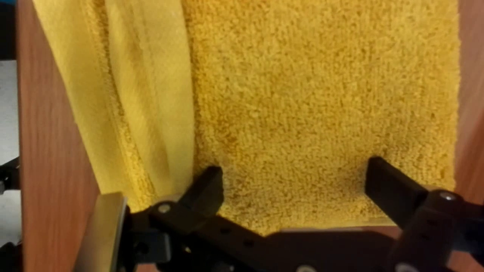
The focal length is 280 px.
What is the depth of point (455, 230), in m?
0.092
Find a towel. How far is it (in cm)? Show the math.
Pixel: (310, 87)
Opposite edges: (74, 117), (458, 117)
Apparent span = 458 − 74 = 384 px
Actual span ≈ 19.5 cm
Distance = focal length × actual span ÷ apparent span = 280 × 19.5 ÷ 384 = 14.2 cm
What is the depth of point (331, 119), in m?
0.143
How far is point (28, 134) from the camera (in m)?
0.144
